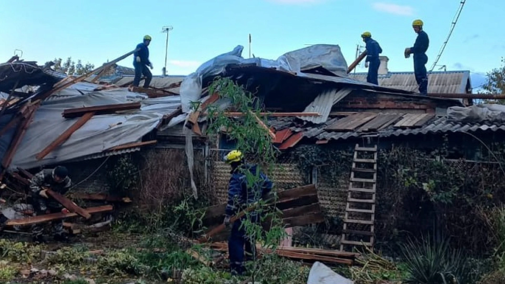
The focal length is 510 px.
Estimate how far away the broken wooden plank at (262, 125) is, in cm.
569.1
